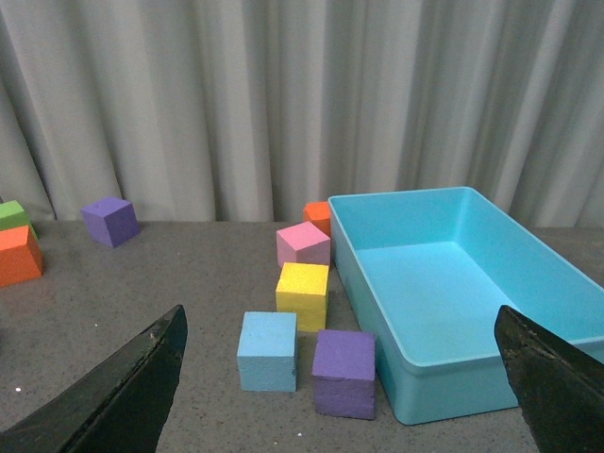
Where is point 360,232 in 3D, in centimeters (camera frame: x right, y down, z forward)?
(9.2, 0.2, 60.1)

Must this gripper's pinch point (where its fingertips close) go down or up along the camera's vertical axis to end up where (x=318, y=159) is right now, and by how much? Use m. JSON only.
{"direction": "up", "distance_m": 0.149}

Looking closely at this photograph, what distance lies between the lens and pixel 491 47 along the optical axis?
21.80 inches

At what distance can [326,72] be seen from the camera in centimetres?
58.6

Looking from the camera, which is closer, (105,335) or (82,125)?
(105,335)

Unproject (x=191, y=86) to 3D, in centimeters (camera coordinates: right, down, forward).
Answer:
(-17.4, -22.7, 58.6)

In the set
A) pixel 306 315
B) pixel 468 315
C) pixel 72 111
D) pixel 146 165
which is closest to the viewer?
pixel 306 315

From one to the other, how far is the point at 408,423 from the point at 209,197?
0.498 metres

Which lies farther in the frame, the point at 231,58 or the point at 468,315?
the point at 231,58

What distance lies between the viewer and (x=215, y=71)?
23.32 inches

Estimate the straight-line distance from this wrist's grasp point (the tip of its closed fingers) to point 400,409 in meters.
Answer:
0.293

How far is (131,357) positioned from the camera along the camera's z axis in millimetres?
77

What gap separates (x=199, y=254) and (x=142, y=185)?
0.627 ft

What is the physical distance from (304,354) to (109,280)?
32.1 centimetres

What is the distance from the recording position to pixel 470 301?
504 mm

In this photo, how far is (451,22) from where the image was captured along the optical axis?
574mm

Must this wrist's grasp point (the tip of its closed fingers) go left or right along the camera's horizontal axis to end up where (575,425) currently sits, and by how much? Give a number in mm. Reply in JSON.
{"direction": "right", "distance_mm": 46}

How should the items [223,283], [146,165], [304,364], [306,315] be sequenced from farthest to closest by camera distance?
[146,165] → [223,283] → [306,315] → [304,364]

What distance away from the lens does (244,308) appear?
50.0cm

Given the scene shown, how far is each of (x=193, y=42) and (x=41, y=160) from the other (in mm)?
354

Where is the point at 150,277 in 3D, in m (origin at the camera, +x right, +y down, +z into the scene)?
(-0.226, 0.069, 0.557)

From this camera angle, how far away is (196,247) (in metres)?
0.628

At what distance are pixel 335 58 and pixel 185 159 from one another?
0.295 meters

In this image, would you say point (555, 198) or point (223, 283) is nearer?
point (223, 283)

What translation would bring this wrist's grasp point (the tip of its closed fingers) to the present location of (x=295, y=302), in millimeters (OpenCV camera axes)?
(-15, 60, 337)

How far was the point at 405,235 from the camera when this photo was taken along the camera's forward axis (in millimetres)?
616

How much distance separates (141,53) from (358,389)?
0.539 metres
